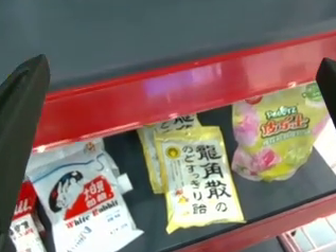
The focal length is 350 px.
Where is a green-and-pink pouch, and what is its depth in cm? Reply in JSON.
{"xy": [277, 134], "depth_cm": 57.8}
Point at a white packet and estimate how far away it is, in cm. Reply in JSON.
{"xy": [81, 200], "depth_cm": 57.1}
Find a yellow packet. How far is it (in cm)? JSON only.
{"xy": [194, 176], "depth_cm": 61.6}
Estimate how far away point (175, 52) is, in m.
0.254
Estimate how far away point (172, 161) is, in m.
0.635
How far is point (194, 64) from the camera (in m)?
0.250
